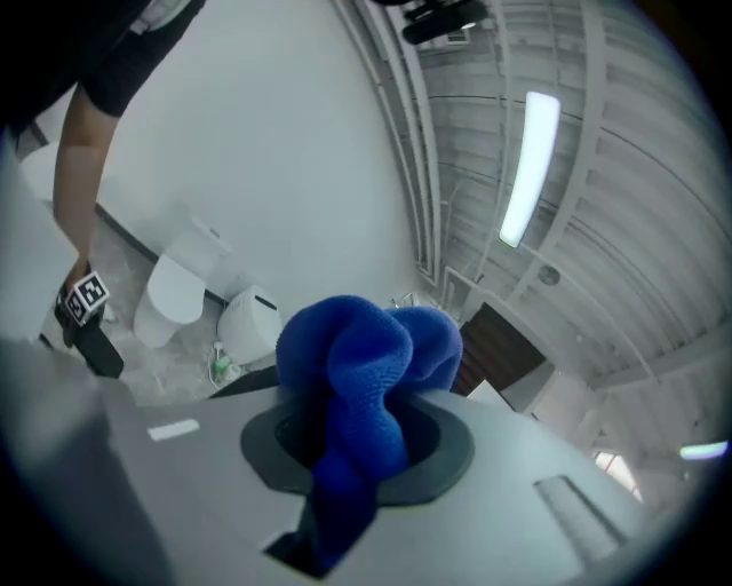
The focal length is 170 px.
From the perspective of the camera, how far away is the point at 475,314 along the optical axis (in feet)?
8.367

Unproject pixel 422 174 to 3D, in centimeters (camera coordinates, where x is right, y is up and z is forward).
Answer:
(61.1, 121.0, 155.3)

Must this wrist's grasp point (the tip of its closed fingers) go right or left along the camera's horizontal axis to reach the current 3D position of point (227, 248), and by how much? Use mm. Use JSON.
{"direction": "left", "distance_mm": 915}

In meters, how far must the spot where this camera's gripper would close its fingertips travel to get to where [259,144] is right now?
1.639

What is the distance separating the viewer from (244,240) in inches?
53.42

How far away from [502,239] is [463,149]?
942 millimetres

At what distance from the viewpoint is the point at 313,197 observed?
1.483 meters

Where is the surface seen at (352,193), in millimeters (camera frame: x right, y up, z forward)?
(-116, 1010, 1667)

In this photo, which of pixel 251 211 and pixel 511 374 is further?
pixel 511 374

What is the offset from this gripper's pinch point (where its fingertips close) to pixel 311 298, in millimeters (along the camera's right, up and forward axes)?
(-695, -47, 2156)

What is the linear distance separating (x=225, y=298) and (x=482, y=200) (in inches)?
114.34

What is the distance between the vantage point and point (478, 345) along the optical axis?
8.364 ft

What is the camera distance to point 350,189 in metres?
1.623

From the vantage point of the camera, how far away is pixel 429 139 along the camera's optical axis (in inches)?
45.31

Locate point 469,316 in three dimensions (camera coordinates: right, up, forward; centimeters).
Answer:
(191.9, -46.9, 284.5)

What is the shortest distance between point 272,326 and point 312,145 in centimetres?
159.9

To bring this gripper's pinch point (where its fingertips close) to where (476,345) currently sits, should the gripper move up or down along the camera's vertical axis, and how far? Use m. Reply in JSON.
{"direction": "down", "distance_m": 0.879}

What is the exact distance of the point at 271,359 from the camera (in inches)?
70.11

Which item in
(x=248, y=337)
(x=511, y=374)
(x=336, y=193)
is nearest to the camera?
(x=248, y=337)

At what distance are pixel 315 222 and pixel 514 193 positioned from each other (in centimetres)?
173.7

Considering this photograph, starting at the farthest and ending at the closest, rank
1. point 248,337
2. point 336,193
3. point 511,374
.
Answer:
1. point 511,374
2. point 336,193
3. point 248,337

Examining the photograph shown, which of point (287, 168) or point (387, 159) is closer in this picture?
point (287, 168)

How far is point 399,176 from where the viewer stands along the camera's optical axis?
1.812 metres

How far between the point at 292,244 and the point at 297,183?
0.594 meters

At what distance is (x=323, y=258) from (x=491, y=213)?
1931 millimetres

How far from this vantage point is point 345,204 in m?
1.702

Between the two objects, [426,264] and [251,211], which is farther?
[426,264]
